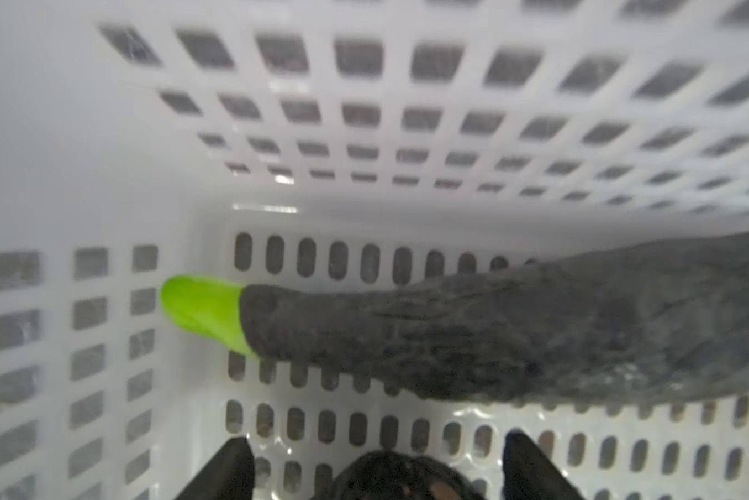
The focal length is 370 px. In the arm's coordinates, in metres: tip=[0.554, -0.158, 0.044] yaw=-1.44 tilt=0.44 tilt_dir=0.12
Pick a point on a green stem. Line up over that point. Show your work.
Green stem: at (206, 307)
Going straight down, the gripper lands at: (367, 463)
Offset right in the image ≈ -0.039 m
Offset up in the image ≈ 0.037 m
Image right, in the arm's axes = (cos(yaw), sin(yaw)) = (cos(-1.44), sin(-1.44)) = (0.130, -0.991)
Image up, in the arm's axes = (-sin(yaw), cos(yaw)) = (0.991, 0.130)
Move = offset right × image right + offset up × image up = -0.039 × (0.130, -0.991) + 0.037 × (0.991, 0.130) = (0.032, 0.043) m
New position = tip + move = (0.554, -0.158) + (0.032, 0.043) = (0.586, -0.115) m
Length of the move = √(0.032² + 0.043²) = 0.054 m
Lined up already (within 0.02 m)? 0.054 ≥ 0.02, so no
